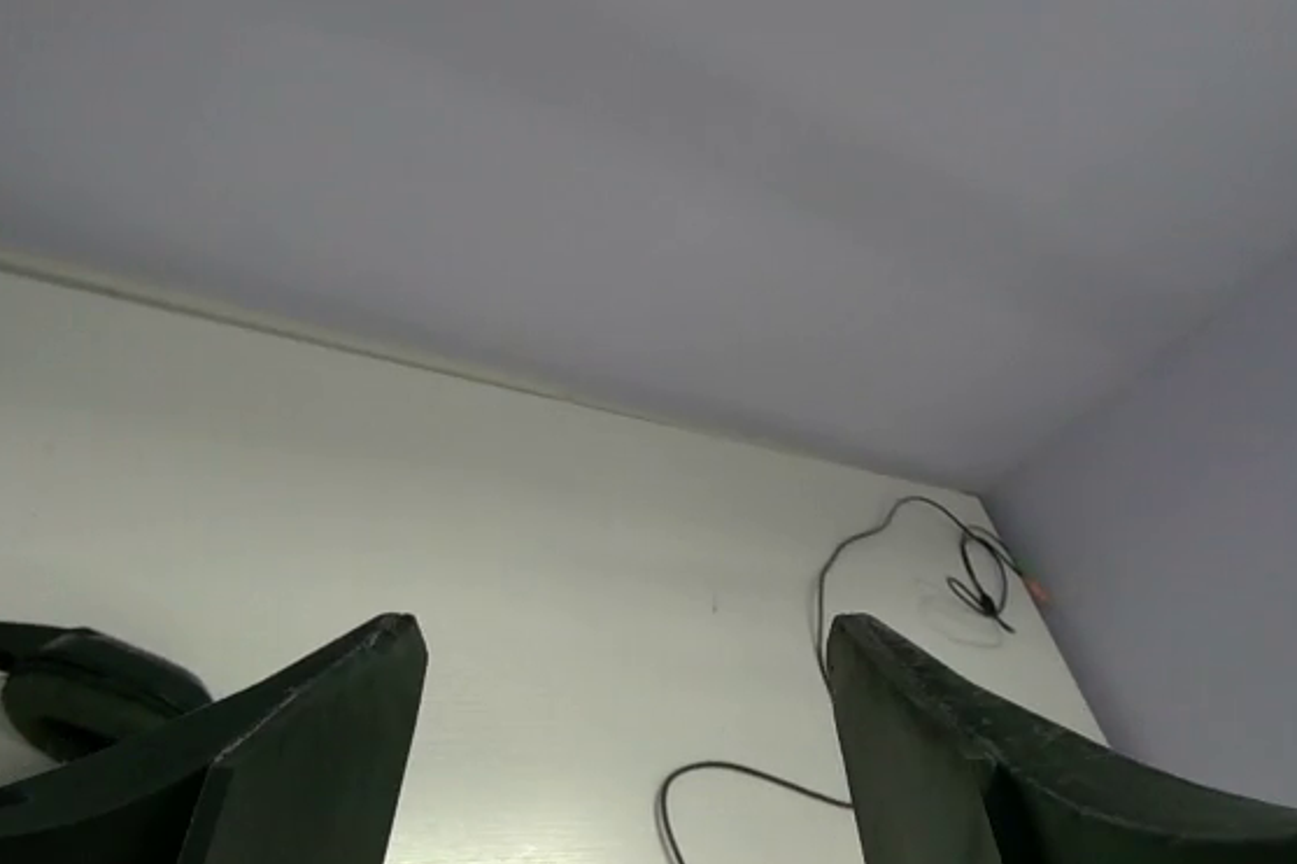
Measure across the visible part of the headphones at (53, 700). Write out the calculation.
Real span: about 5.7 cm
Endpoints: (48, 754), (61, 629)
Apparent span = sqrt((61 - 48)^2 + (754 - 629)^2) = 126 px
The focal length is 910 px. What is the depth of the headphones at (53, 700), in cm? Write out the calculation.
Distance = focal length * real span / apparent span = 910 * 5.7 / 126 = 41.2 cm
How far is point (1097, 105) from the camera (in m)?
0.673
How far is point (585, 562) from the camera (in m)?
0.663
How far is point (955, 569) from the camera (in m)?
0.935
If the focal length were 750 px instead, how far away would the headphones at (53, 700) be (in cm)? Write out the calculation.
Distance = focal length * real span / apparent span = 750 * 5.7 / 126 = 33.9 cm
